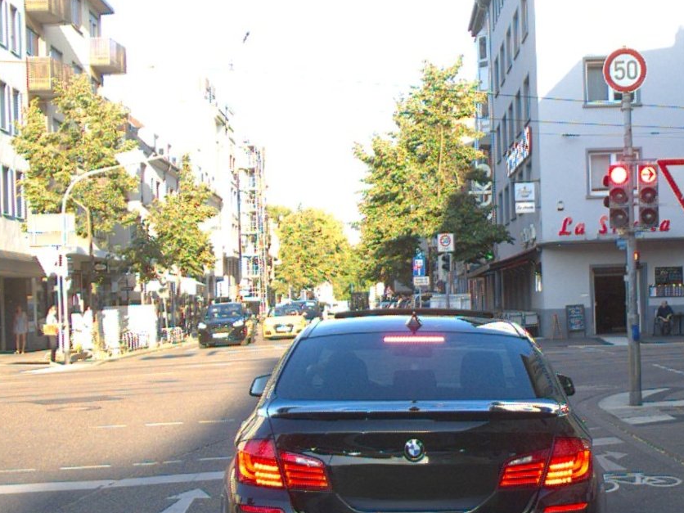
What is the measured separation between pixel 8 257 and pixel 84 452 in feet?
124

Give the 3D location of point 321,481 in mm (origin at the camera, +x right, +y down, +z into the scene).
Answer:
(-87, 918, 5644)

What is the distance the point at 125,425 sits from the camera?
17181 mm

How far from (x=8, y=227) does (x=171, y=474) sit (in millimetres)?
40202

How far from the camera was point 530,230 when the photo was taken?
49509 millimetres

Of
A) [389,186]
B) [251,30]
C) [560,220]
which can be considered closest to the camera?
[251,30]

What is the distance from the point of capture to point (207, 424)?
1727 cm

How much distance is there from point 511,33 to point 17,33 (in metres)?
20.0

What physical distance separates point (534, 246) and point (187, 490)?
39.0 m

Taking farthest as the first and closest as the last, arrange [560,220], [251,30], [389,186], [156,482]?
[389,186], [560,220], [251,30], [156,482]

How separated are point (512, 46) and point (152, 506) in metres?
47.4

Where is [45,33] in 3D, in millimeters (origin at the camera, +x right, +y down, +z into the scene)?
(-12543, -9017, 57765)

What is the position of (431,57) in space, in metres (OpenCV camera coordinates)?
(3.39, -7.13, 49.94)

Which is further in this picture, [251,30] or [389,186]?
[389,186]

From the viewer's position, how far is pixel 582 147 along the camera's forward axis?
46539 millimetres

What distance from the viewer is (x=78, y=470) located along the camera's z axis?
1266 cm

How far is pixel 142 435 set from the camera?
1584 centimetres

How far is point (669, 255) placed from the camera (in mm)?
46263

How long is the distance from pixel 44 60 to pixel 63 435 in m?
43.8

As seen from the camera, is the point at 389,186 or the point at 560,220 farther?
the point at 389,186

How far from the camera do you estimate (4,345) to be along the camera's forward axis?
50.1m

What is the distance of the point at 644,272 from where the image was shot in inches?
1823

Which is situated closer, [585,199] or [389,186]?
[585,199]
